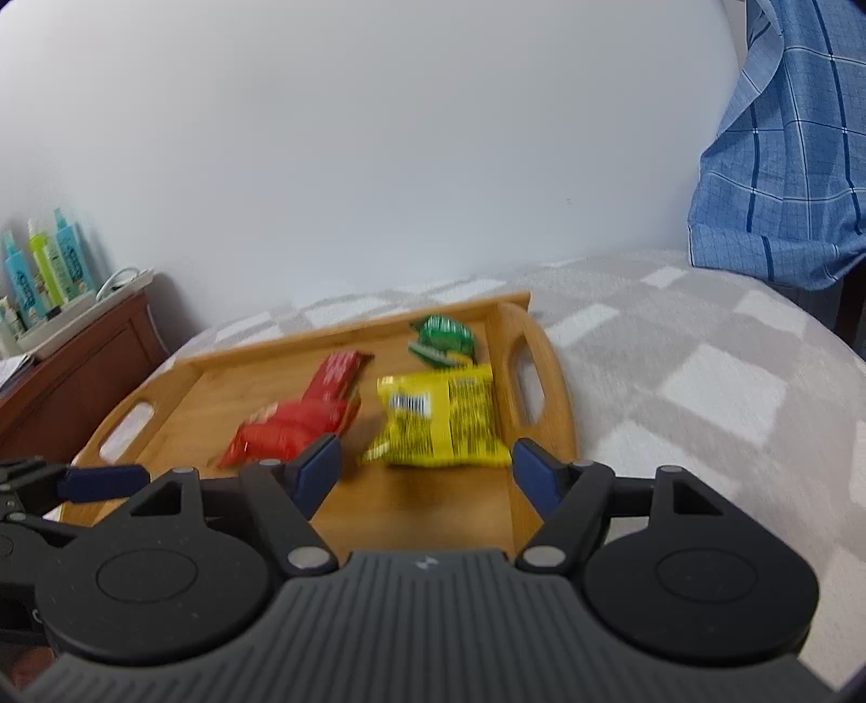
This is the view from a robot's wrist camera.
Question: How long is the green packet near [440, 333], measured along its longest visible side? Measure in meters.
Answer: 0.045

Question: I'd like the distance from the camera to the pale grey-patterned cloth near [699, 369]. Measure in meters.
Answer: 0.238

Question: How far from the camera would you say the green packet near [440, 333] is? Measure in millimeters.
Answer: 277

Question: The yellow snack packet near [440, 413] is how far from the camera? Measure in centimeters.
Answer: 22.2

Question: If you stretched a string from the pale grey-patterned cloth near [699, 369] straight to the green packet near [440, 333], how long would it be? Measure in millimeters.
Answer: 188

